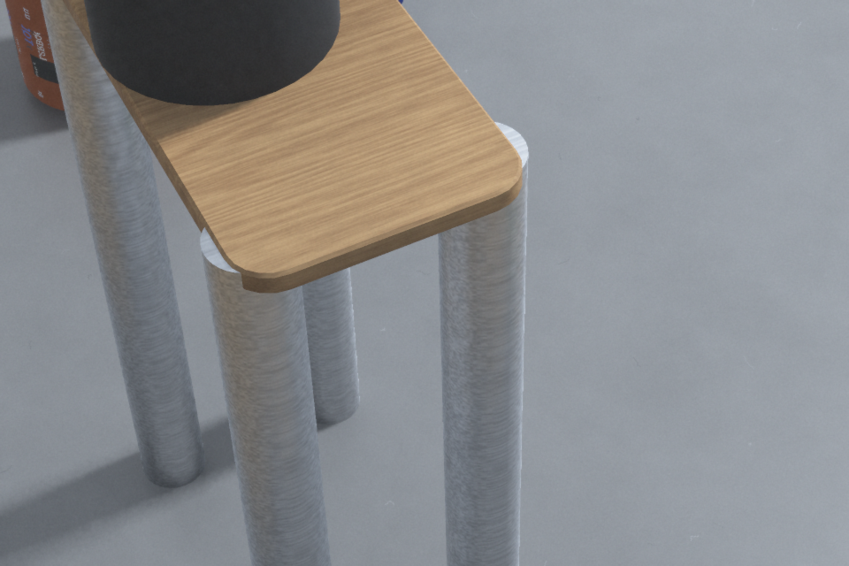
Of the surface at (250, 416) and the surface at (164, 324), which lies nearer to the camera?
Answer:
The surface at (250, 416), I think.
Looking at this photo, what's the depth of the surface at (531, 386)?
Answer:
82.5 centimetres, roughly.
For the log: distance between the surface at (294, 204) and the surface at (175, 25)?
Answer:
Estimated: 6.1 centimetres.
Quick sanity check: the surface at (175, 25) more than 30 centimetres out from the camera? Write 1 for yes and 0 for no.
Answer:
1
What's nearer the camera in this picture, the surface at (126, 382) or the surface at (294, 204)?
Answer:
The surface at (294, 204), by the look of it.
